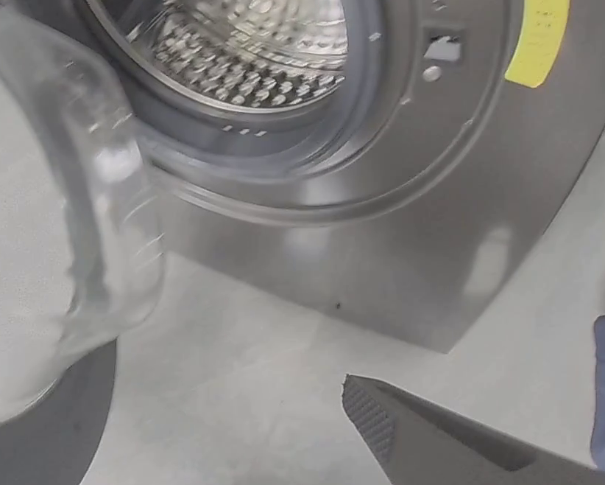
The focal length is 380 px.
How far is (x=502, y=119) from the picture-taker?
0.697ft

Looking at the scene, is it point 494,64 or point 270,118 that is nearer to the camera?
point 494,64

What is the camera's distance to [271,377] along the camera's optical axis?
575mm

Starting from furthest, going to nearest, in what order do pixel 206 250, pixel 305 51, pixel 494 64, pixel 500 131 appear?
pixel 206 250 → pixel 305 51 → pixel 500 131 → pixel 494 64

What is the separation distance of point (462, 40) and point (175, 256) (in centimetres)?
60.8

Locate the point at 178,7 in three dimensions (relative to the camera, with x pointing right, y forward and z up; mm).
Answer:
(-169, 504, 362)

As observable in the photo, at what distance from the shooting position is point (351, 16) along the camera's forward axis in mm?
194

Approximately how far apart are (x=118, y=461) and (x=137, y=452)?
3.3 centimetres

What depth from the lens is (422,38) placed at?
19.4 cm

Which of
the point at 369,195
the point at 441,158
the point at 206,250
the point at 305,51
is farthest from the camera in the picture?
the point at 206,250

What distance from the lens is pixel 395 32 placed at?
7.74 inches

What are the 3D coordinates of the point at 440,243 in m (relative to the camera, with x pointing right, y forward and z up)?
(0.115, 0.332, -0.002)

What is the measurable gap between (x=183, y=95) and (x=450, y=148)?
293 mm

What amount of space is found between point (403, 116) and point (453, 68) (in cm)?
4.6

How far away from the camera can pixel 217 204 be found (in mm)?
425

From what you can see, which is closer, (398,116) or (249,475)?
(398,116)

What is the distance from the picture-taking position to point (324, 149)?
0.288 m

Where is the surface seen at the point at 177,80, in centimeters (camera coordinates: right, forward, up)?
(-13.6, 40.4, 18.8)

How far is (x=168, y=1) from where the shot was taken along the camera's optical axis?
499mm

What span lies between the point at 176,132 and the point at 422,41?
275mm

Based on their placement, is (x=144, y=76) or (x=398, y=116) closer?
(x=398, y=116)

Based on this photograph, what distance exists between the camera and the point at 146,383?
1.881ft

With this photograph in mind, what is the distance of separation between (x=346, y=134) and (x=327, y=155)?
2.7cm
